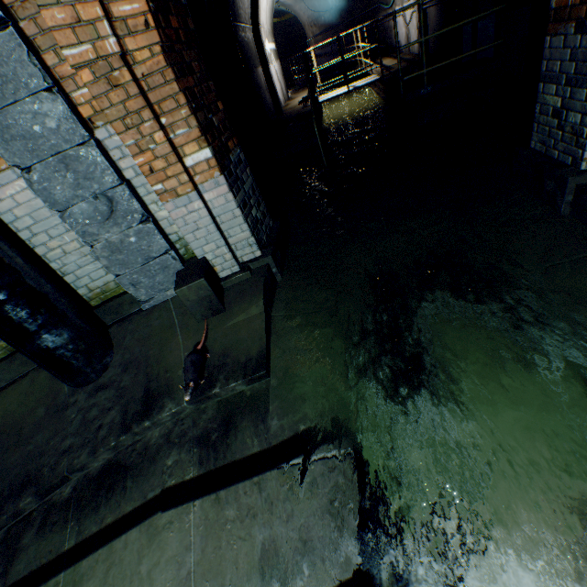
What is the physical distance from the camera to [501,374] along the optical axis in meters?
2.18

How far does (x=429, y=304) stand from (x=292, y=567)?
2323 millimetres

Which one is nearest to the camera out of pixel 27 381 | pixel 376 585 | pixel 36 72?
pixel 376 585

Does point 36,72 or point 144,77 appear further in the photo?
point 144,77

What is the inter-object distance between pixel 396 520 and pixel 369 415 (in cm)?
65

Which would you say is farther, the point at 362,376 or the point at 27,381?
the point at 27,381

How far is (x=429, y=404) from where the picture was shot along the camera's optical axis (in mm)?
2188

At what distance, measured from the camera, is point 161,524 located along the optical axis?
2.00 metres

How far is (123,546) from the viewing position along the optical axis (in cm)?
198

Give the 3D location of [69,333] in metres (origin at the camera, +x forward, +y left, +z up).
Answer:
(2.82, 2.16, -0.38)

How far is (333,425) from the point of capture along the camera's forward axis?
218 centimetres

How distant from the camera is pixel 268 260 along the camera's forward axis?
3539 millimetres

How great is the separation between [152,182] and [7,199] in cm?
125

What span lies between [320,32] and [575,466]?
20.3 metres

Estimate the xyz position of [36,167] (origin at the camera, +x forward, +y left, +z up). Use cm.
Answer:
(244, 214, 105)

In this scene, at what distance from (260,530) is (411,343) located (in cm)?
181

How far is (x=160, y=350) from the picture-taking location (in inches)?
123

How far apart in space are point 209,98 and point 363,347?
9.78 ft

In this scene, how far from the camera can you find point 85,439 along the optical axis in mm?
2658

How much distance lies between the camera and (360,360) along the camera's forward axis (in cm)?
268

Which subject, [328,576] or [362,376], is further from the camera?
[362,376]

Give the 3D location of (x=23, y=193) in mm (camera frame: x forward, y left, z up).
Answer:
(2652, 2441, 899)

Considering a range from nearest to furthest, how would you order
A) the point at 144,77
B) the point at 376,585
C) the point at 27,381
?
the point at 376,585 < the point at 144,77 < the point at 27,381
